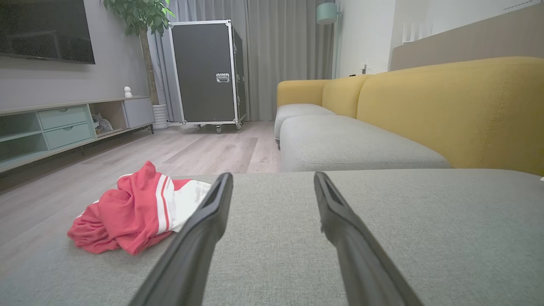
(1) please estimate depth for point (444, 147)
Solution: roughly 0.79 meters
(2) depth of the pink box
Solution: not in view
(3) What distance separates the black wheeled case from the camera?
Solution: roughly 2.46 meters
